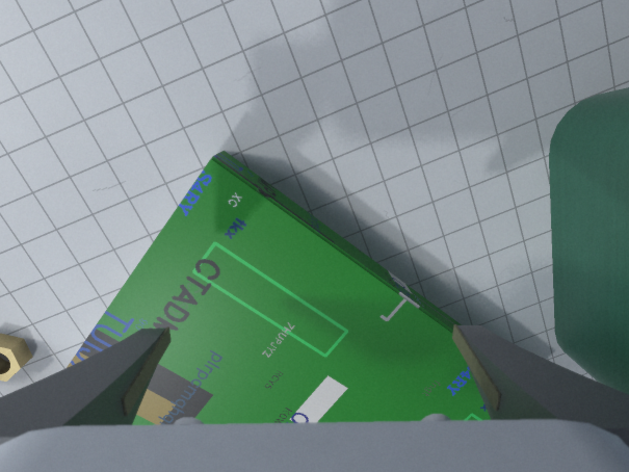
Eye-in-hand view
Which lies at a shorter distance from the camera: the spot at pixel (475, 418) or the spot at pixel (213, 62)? The spot at pixel (213, 62)
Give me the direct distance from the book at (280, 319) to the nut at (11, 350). 11.2 cm
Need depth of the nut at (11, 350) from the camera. 16.3 cm
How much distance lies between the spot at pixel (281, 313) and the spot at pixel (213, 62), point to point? 9.4 cm
